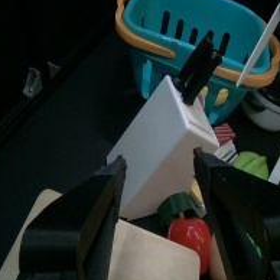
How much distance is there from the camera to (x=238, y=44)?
0.446 metres

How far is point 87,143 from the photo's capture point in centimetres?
38.4

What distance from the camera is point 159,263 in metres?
0.191

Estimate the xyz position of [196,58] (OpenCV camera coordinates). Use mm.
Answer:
(65, -69, 252)

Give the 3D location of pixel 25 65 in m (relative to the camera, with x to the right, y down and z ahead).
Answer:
(-0.199, -0.097, 0.394)

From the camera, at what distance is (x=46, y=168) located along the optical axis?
0.353 meters

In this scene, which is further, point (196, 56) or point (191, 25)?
point (191, 25)

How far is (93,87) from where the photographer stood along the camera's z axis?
454 millimetres

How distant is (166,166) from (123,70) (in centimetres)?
27.7

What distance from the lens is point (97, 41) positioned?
531 mm

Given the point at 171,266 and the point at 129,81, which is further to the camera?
the point at 129,81

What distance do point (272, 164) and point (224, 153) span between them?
10.7cm

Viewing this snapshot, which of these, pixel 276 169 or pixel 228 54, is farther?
pixel 228 54

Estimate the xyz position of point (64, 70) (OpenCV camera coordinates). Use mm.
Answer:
(-152, -106, 455)

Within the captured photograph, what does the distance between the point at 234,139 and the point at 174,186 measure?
194 millimetres

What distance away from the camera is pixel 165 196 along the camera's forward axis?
305 millimetres

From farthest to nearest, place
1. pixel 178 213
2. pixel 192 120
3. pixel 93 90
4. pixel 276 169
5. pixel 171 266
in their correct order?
pixel 93 90, pixel 276 169, pixel 178 213, pixel 192 120, pixel 171 266

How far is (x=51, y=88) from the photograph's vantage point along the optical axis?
0.436 meters

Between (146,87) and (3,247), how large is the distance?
27.6cm

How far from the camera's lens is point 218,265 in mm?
269

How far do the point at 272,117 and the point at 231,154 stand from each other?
0.374 ft

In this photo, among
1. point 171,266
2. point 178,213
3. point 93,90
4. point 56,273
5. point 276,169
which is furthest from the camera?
point 93,90
